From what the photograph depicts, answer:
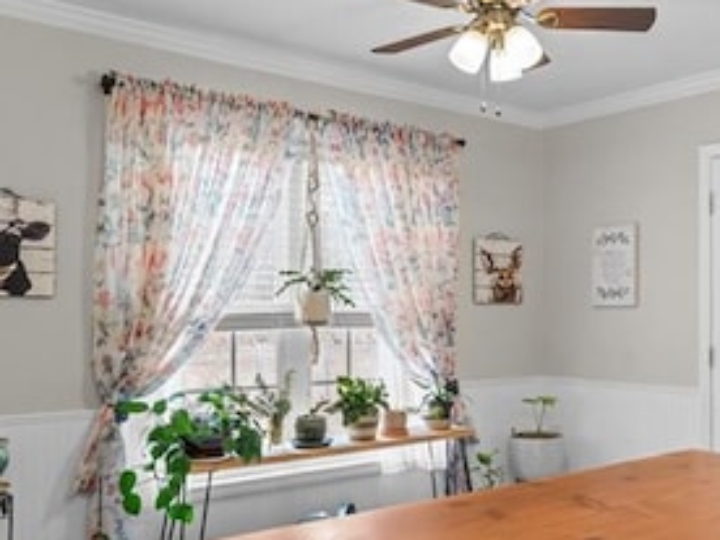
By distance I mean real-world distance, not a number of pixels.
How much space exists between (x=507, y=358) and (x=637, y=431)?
0.88 m

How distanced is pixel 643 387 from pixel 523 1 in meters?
2.64

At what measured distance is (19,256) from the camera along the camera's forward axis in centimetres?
342

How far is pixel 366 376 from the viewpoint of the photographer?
429 centimetres

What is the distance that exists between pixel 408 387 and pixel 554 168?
1.67 m

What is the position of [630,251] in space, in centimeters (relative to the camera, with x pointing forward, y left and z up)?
(442, -152, 10)

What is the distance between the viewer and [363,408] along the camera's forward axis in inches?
153

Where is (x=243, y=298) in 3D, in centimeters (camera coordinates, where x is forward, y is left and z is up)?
(396, 52, -14)

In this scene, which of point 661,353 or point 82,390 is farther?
point 661,353

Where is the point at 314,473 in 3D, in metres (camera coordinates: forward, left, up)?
(4.03, 0.21, -1.00)

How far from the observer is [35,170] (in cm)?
349

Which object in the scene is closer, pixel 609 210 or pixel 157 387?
pixel 157 387

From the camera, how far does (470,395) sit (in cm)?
458

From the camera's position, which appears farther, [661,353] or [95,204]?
[661,353]

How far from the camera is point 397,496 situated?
4.29 meters

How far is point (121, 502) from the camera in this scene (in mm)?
3429

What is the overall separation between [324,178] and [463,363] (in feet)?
4.25

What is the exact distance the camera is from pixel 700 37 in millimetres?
3475

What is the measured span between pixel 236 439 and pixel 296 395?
2.30 ft

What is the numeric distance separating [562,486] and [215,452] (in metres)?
1.89

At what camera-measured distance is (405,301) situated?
4.29m
